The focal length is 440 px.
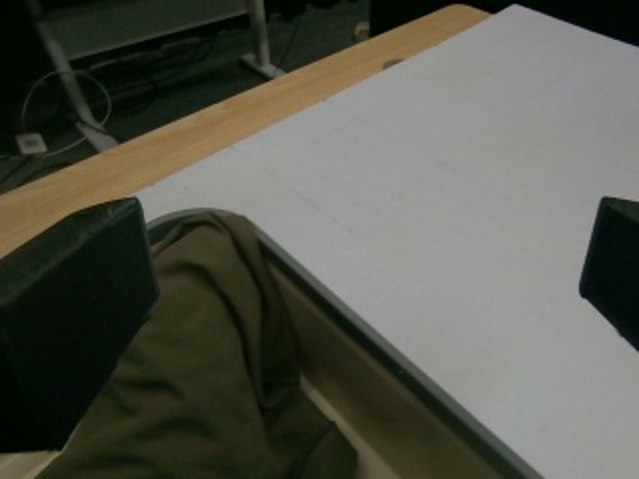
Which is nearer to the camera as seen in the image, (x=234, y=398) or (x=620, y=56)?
(x=234, y=398)

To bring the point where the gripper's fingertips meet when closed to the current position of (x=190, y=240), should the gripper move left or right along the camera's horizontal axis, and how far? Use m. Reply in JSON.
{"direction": "left", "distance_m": 0.070}

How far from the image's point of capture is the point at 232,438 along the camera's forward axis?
0.176 metres

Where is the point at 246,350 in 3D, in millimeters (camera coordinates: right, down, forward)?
(-33, 50, 198)

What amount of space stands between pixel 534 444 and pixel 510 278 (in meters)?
0.114

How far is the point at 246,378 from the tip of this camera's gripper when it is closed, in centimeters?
11.2

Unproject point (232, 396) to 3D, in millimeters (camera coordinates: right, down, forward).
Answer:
(-35, 64, 180)

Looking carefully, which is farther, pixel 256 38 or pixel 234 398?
pixel 256 38

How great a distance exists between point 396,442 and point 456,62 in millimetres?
471

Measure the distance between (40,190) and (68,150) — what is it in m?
1.337

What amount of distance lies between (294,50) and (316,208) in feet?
6.247

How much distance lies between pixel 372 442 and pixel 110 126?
168.9 cm

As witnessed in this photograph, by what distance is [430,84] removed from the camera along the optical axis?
487mm

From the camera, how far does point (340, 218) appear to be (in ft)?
1.129

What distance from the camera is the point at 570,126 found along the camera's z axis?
16.94 inches

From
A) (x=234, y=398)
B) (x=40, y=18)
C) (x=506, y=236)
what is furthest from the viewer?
(x=40, y=18)

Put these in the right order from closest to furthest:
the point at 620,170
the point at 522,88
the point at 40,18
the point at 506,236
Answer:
the point at 506,236
the point at 620,170
the point at 522,88
the point at 40,18

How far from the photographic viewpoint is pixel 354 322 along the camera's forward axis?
0.580 ft

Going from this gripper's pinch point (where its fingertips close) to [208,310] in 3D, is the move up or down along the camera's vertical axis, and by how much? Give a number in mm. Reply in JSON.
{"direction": "down", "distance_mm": 35}

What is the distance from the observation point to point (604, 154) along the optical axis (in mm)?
397

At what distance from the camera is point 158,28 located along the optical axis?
1.631 metres

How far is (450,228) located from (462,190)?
0.049 m

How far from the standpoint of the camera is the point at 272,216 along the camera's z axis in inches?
13.64

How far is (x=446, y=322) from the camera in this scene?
0.278 m

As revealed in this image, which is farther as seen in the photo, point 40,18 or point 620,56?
point 40,18

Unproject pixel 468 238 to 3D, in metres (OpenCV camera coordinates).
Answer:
(0.115, -0.001, 0.327)

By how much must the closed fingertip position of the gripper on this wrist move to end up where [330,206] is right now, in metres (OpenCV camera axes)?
(-0.002, -0.022, 0.245)
